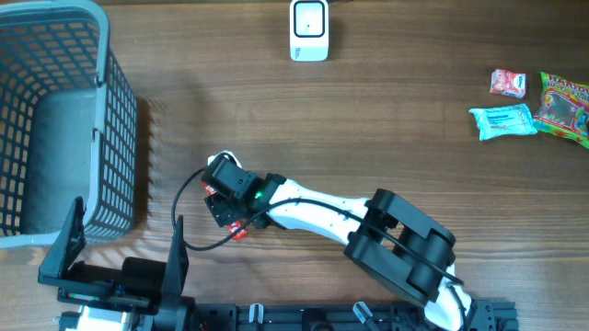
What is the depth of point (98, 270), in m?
0.474
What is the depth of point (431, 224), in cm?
49.3
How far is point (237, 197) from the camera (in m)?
0.683
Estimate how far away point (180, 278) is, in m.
0.441
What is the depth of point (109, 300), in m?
0.436
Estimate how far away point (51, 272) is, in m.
0.413
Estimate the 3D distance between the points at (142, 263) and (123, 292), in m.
0.044
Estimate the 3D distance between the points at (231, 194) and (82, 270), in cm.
27.7
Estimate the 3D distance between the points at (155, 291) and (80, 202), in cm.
12.8
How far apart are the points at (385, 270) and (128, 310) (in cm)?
27.8
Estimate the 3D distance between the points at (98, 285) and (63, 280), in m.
0.032
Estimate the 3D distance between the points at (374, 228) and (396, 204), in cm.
4.4
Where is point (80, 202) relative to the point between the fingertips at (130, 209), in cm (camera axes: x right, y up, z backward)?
-4.5, 0.8, 1.4
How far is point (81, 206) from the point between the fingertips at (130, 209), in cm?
4.8
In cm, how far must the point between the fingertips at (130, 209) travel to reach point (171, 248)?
6.0
